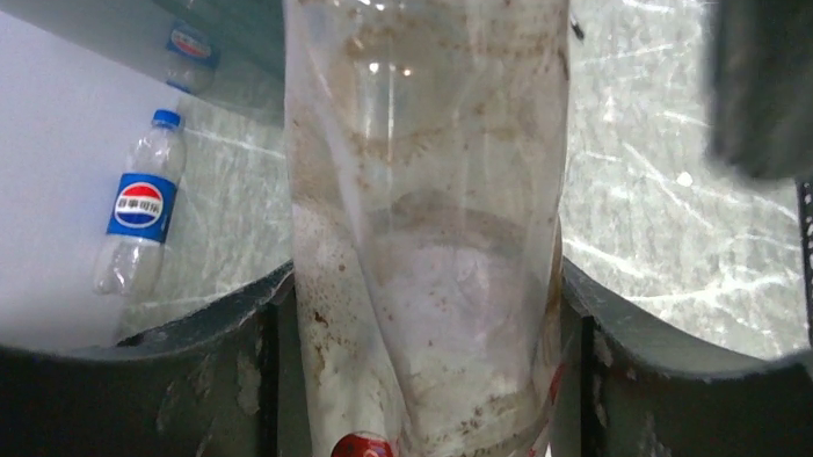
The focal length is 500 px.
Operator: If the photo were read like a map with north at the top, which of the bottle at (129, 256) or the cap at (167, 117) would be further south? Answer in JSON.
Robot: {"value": "the bottle"}
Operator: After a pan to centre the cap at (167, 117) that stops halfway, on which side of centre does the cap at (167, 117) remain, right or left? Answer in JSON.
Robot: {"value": "left"}
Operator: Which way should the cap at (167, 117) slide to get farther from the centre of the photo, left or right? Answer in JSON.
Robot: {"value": "left"}
